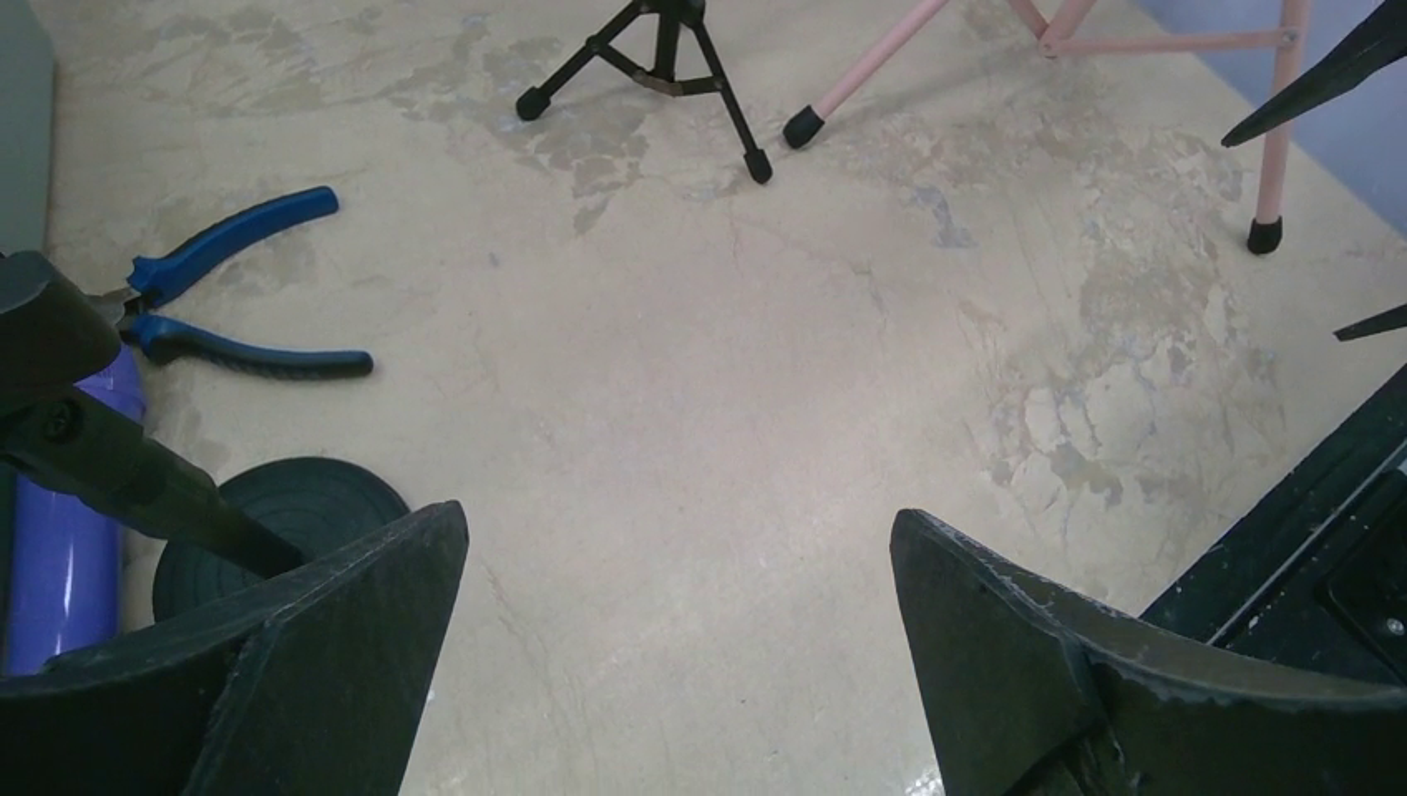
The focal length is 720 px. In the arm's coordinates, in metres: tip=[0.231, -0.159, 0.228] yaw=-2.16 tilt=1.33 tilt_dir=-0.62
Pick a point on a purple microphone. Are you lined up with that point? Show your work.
Purple microphone: at (67, 556)
Spot straight below the gripper: (631, 664)
Offset right in the image: about -0.232 m
Offset up in the image: about 0.029 m
Image right, in the arm's axes = (cos(yaw), sin(yaw)) = (cos(-2.16), sin(-2.16)) = (-0.556, -0.831)
Image up, in the arm's axes = (-sin(yaw), cos(yaw)) = (0.831, -0.556)
Move = offset right * image right + offset up * image up = -0.232 * (-0.556, -0.831) + 0.029 * (0.831, -0.556) = (0.153, 0.177) m
Target = tip + move = (0.231, -0.159) + (0.153, 0.177) = (0.384, 0.018) m
Length of the move = sqrt(0.153^2 + 0.177^2) = 0.234 m
Lined up (within 0.02 m)? 0.234 >= 0.02, so no
